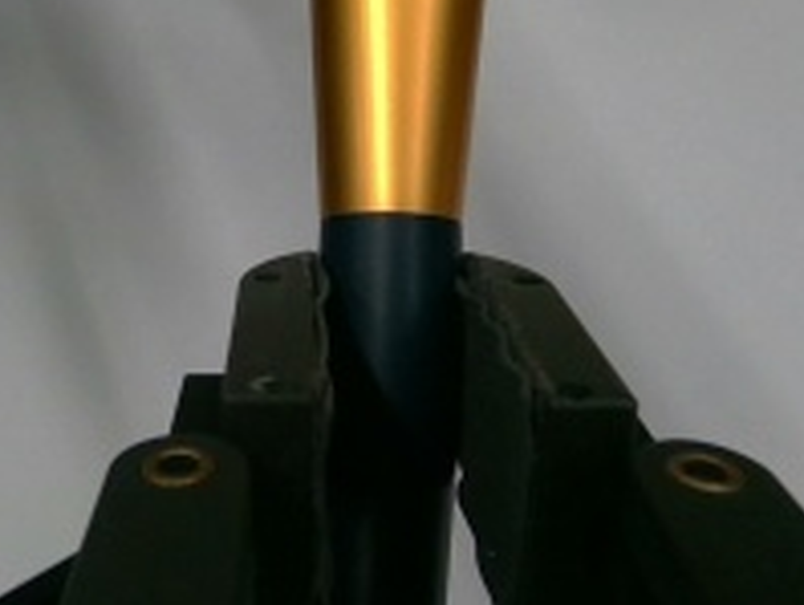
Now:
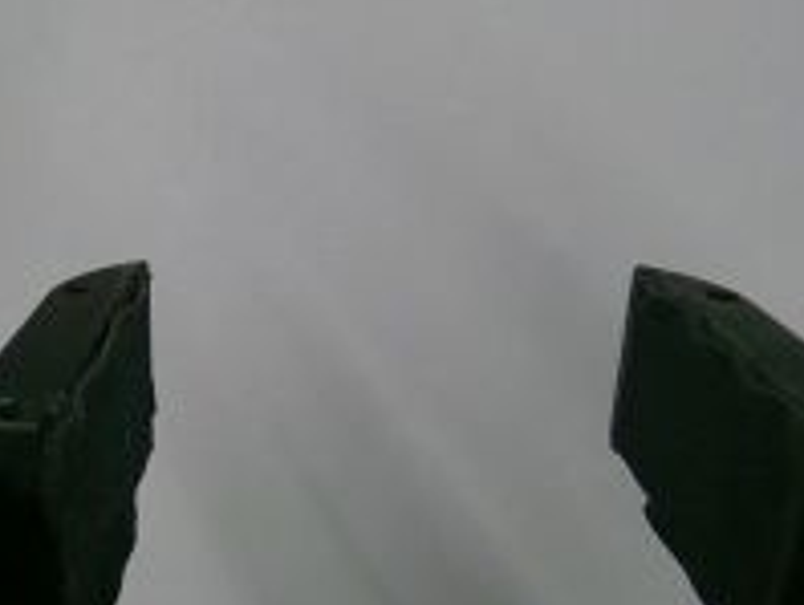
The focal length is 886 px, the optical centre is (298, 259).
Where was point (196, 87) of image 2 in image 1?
hidden
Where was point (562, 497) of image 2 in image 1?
out of view
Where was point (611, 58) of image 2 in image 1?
[774, 413]
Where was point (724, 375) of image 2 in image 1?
on the gripper
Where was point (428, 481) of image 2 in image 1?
out of view
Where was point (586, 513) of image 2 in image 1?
out of view
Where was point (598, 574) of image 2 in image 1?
out of view
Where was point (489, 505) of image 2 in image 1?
out of view
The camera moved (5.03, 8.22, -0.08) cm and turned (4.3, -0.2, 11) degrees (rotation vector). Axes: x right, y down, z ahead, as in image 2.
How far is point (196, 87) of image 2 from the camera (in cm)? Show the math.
Same point in image 1: hidden, so can't triangulate
Depth ≈ 22.8 cm
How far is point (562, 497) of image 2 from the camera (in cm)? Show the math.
Same point in image 1: out of view, so can't triangulate
Depth ≈ 17.0 cm
